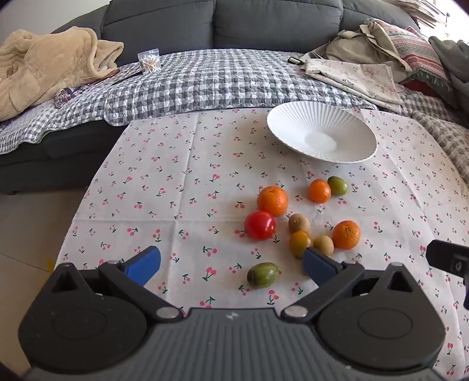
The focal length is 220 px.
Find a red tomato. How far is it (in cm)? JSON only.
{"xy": [260, 224], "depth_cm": 25.5}
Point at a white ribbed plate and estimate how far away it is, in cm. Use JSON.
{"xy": [293, 120], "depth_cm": 41.1}
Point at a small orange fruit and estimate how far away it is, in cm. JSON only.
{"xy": [319, 190], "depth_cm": 28.8}
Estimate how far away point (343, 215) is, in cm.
27.9
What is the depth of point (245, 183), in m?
0.335
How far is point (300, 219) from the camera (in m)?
0.257
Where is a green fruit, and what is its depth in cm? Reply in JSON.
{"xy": [263, 275], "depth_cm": 21.7}
